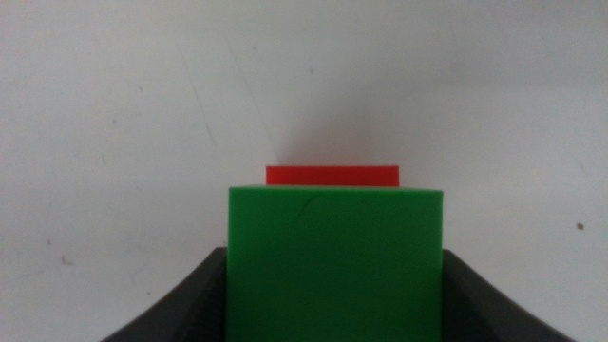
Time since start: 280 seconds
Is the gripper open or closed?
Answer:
The gripper is partly open, with its fingers on either side of a green block.
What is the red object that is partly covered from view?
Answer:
A red block
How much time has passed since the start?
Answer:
280 seconds have passed since the start.
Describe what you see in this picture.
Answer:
A gripper's dark fingers are around a green block, with a red block partly hidden behind it, over a scuffed whitish surface.
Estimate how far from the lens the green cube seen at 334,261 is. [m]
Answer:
The depth of the green cube seen at 334,261 is 0.108 m.
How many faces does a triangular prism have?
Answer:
A triangular prism has five faces.
